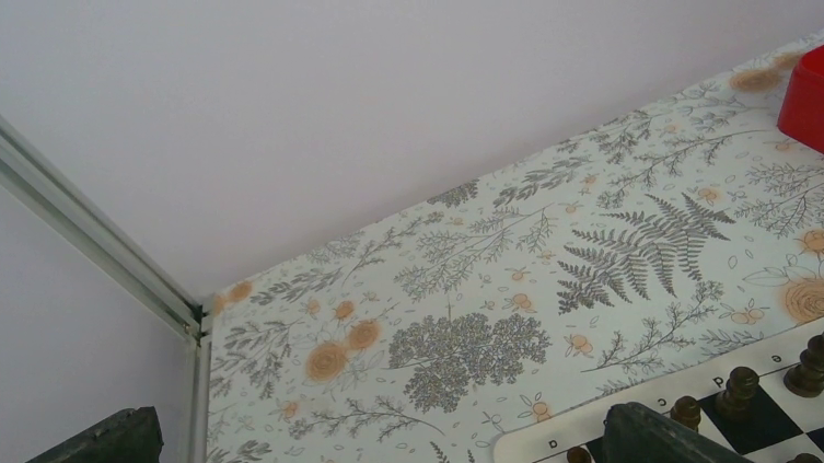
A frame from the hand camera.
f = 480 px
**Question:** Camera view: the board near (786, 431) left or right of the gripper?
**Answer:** Right

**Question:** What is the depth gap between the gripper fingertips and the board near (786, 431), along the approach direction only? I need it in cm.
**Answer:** 13.6 cm

